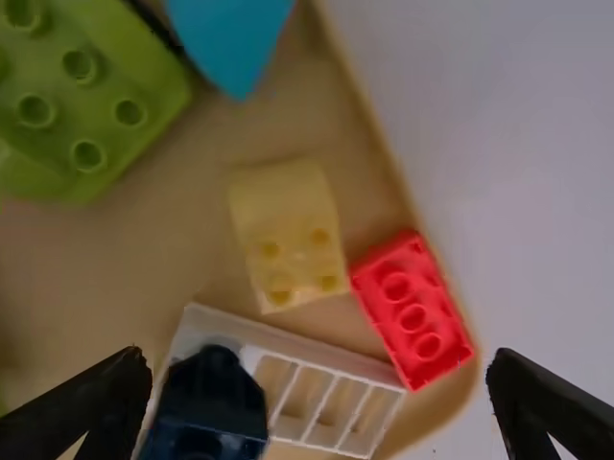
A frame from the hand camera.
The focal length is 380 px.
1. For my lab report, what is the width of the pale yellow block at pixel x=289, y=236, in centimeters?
About 3.6 centimeters across.
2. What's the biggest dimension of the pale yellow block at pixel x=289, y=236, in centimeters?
Roughly 5.2 centimeters at its longest.
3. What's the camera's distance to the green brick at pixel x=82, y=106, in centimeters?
The camera is 10.2 centimeters from the green brick at pixel x=82, y=106.
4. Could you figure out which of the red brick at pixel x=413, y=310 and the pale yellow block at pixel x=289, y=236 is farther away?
Looks like the red brick.
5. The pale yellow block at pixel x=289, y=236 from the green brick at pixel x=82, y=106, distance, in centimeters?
The distance is about 7.2 centimeters.
